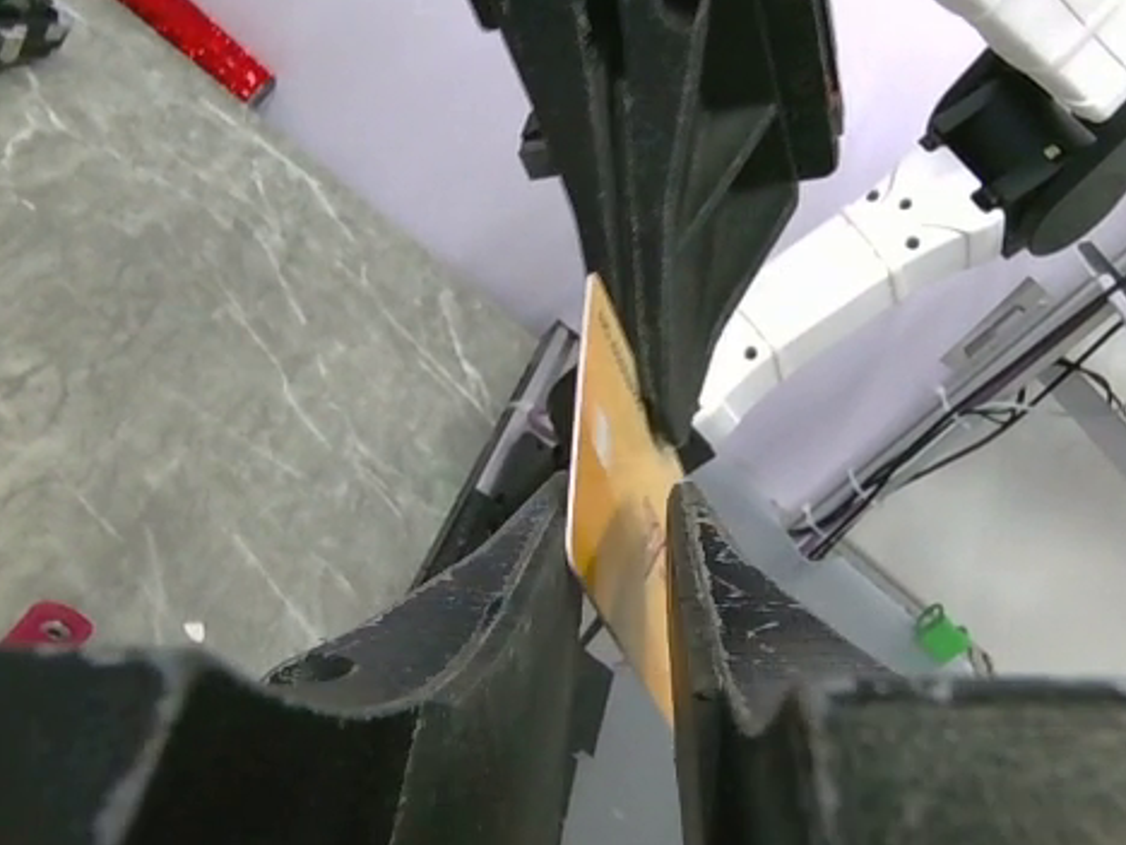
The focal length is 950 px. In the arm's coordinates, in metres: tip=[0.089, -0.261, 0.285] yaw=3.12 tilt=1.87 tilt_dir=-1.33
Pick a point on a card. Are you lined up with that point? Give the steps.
Card: at (612, 436)
Going straight down, the gripper lands: below the image
Gap right in the image ≈ -0.008 m
Gap up in the image ≈ 0.003 m
Image right, in the arm's axes = (cos(yaw), sin(yaw)) = (cos(3.12), sin(3.12)) = (-1.000, 0.022)
Image up, in the arm's axes = (-sin(yaw), cos(yaw)) = (-0.022, -1.000)
Move = gap right · image right + gap up · image up = -0.008 · (-1.000, 0.022) + 0.003 · (-0.022, -1.000) = (0.008, -0.003) m
Goal = tip + move = (0.089, -0.261) + (0.008, -0.003) = (0.097, -0.264) m
Length of the move = √(0.008² + (-0.003)²) = 0.009 m
Lined up (within 0.02 m)? 0.009 < 0.02, so yes
